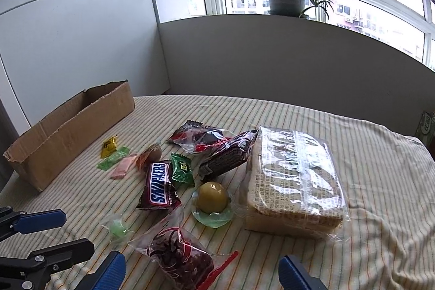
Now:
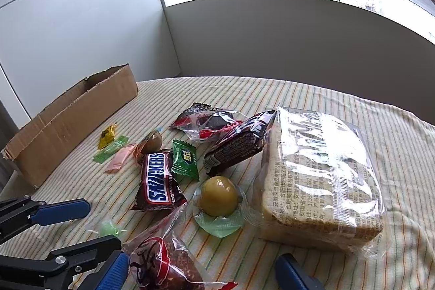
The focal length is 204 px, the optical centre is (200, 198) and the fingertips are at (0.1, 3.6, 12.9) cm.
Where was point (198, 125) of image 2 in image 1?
[194, 140]
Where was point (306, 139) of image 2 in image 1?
[281, 152]
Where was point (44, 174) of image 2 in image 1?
[48, 178]
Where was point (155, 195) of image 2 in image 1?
[156, 198]
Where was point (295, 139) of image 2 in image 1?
[272, 152]
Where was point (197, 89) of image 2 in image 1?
[189, 107]
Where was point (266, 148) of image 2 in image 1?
[249, 159]
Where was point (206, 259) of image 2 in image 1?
[204, 246]
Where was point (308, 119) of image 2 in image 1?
[284, 136]
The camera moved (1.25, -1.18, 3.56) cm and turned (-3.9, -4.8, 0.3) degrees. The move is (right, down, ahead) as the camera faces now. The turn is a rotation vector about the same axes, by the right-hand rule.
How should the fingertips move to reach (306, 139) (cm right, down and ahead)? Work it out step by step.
Match in image 1: (281, 152)
Lens distortion: too large to triangulate
Depth ≈ 11.8 cm
Right of the camera ≈ 7.0 cm
Down from the camera ≈ -3.9 cm
From the fingertips = (right, down, depth) - fingertips = (7.0, -3.9, 11.8) - (0.1, 3.6, 12.9) = (6.9, -7.5, -1.1) cm
Would the fingertips close on that exact spot? no
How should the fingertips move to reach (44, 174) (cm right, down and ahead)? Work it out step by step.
Match in image 1: (48, 178)
Lens distortion: too large to triangulate
Depth ≈ 22.3 cm
Right of the camera ≈ -22.0 cm
Down from the camera ≈ -3.3 cm
From the fingertips = (right, down, depth) - fingertips = (-22.0, -3.3, 22.3) - (0.1, 3.6, 12.9) = (-22.1, -6.9, 9.4) cm
Would the fingertips close on that exact spot? no
